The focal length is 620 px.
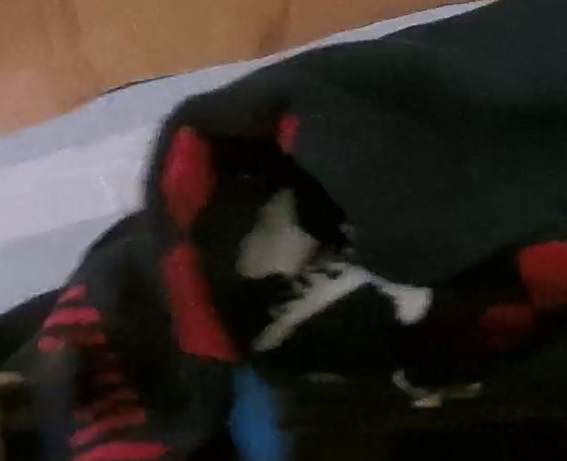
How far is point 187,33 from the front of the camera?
370 mm

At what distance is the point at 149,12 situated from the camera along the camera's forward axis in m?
0.353

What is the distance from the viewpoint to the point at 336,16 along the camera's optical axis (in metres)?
0.394

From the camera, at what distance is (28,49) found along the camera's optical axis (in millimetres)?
343

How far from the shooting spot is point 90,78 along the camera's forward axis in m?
0.370

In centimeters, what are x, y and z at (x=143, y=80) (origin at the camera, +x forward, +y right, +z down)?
(38.1, -8.7, -9.5)

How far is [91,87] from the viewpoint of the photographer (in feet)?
1.230

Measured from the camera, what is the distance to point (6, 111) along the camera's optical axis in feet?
1.196

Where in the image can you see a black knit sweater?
[479, 167]

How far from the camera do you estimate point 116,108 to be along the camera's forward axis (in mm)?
343
